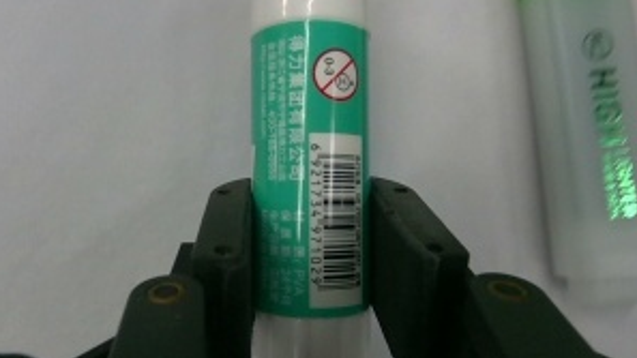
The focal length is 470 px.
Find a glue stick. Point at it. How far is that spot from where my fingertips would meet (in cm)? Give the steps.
Where the fingertips would meet: pixel (309, 215), depth ≈ 11.4 cm
Glue stick: pixel (309, 39), depth ≈ 7.9 cm
Forward = object depth - fingertip depth = 7.9 - 11.4 = -3.5 cm
Right of the fingertips ≈ -0.3 cm
Down from the fingertips ≈ -3.2 cm
Distance = √(forward² + right² + down²) = √((-3.5)² + (-0.3)² + (-3.2)²) = 4.8 cm
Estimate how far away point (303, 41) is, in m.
0.079
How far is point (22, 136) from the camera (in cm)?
13.6
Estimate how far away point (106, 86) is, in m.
0.136
